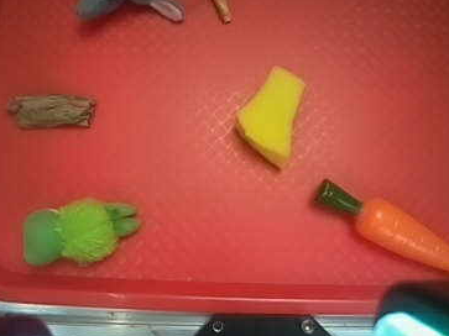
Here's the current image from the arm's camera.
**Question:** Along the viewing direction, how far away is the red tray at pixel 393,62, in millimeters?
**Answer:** That's 308 millimeters.

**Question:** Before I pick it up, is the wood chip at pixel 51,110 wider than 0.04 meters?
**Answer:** No

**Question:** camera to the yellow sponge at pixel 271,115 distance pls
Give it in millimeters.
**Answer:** Roughly 272 millimeters.

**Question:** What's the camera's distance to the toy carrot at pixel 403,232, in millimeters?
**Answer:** Roughly 276 millimeters.

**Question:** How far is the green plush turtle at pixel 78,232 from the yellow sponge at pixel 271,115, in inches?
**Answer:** It comes to 5.8 inches.

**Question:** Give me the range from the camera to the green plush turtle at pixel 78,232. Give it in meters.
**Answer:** That's 0.263 meters.

